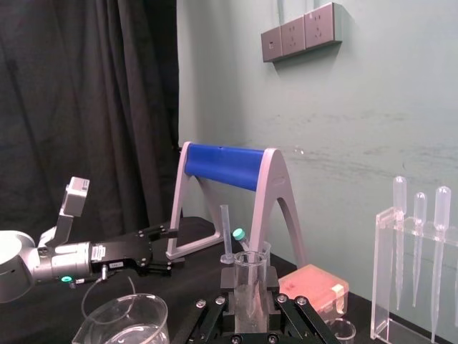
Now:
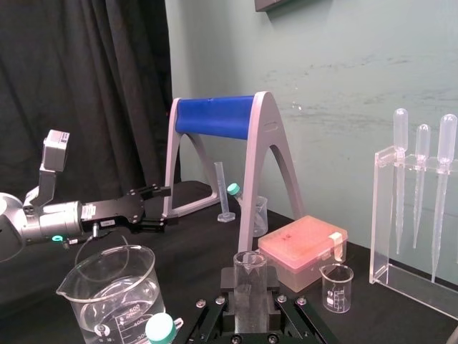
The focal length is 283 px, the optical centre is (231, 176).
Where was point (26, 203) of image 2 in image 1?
[40, 245]
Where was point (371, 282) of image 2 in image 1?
[372, 337]
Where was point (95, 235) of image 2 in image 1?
[104, 277]
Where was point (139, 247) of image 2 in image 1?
[153, 297]
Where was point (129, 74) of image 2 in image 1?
[140, 112]
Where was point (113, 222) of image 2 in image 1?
[121, 264]
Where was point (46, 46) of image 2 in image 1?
[63, 81]
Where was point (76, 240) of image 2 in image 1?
[82, 280]
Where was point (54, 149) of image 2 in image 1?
[75, 196]
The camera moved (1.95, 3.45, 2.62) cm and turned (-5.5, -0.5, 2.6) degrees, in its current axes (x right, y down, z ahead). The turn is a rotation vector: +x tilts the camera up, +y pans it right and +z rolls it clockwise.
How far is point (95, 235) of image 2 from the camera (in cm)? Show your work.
Same point in image 1: (104, 277)
Lens distortion: small
Corrected for the turn = (104, 277) rotated by (5.5, 0.5, -2.6) degrees = (115, 252)
Disparity in x = 115 - 95 = 20 px
Pixels from centre = 115 - 231 = -116 px
Depth = (focal length * move right - pixels from centre * move ahead) / disparity = (283 * 1.95 - (-116) * 2.62) / 20 = (551.85 - (-303.92)) / 20 = 855.77 / 20 = 42.8 cm
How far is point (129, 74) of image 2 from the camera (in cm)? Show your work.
Same point in image 1: (140, 112)
Lens distortion: small
Corrected for the turn = (140, 112) rotated by (5.5, 0.5, -2.6) degrees = (137, 87)
Disparity in y = 87 - 74 = 13 px
Pixels from centre = 87 - 176 = -89 px
Depth = (focal length * move down - pixels from centre * move ahead) / disparity = (283 * 3.45 - (-89) * 2.62) / 13 = (976.35 - (-233.18)) / 13 = 1209.53 / 13 = 93.0 cm
